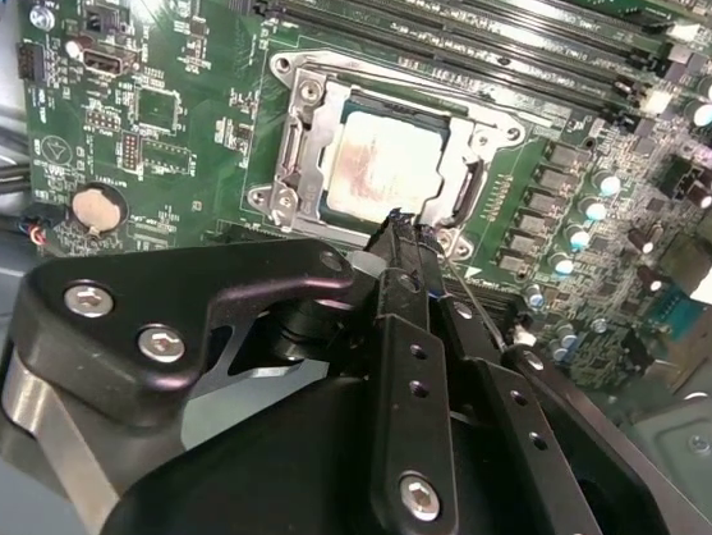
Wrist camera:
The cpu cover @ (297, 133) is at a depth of 19.9 centimetres.
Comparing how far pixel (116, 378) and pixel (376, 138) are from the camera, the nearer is pixel (116, 378).
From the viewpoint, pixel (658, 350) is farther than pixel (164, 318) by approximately 16.4 centimetres.
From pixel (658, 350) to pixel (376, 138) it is 16.9 centimetres.
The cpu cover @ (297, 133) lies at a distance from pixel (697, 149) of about 16.2 centimetres.
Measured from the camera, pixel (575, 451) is 9.7 centimetres away.
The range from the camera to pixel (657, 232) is 21.9 centimetres.
